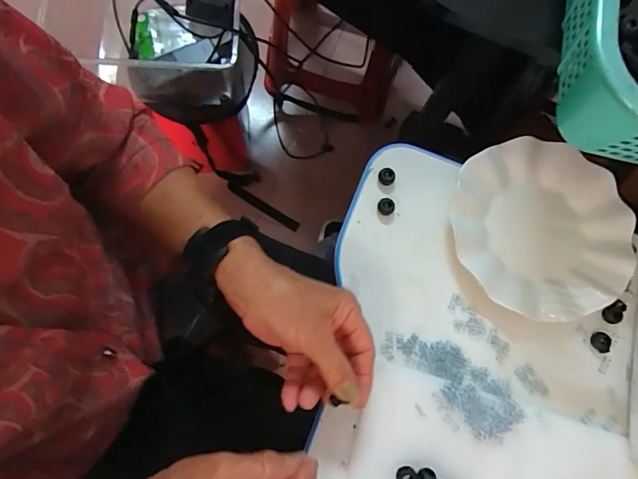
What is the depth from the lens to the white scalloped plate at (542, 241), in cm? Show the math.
Edges: (449, 219), (635, 219)
True span across the line of sight ≈ 18.9 cm
Apparent span = 635 − 449 = 186 px
Focal length ≈ 420 px
Depth = focal length × true span / apparent span = 420 × 18.9 / 186 = 42.7 cm
